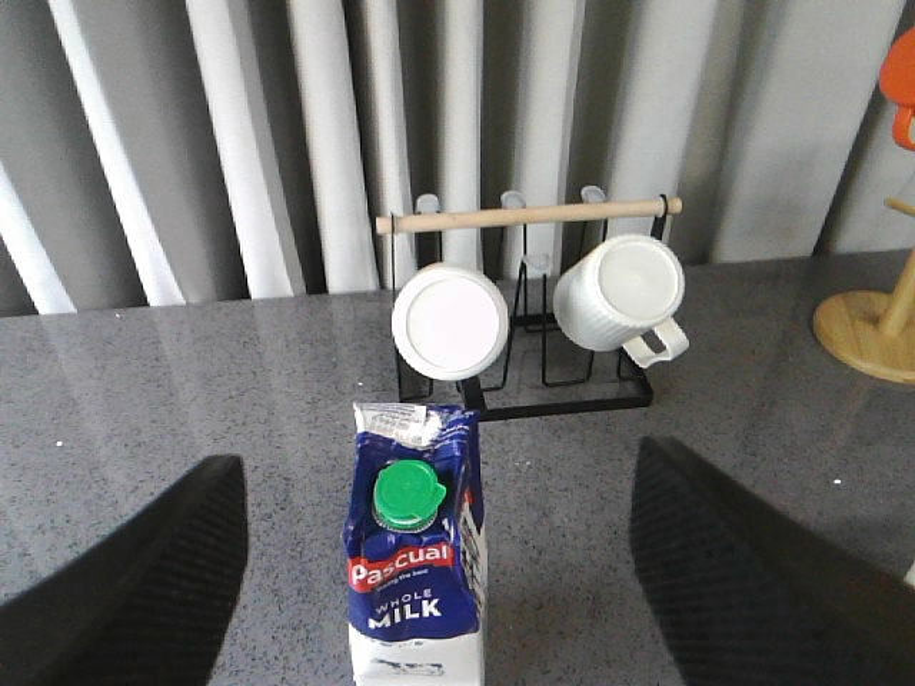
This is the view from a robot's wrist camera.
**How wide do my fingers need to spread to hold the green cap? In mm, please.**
34 millimetres

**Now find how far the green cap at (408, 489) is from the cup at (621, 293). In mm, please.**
274 millimetres

